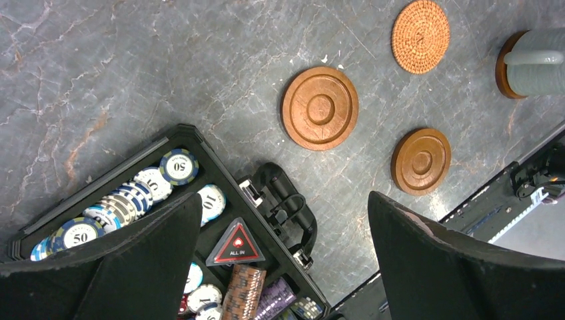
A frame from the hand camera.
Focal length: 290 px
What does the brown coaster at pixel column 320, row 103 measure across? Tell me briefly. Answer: I'd estimate 108 mm.
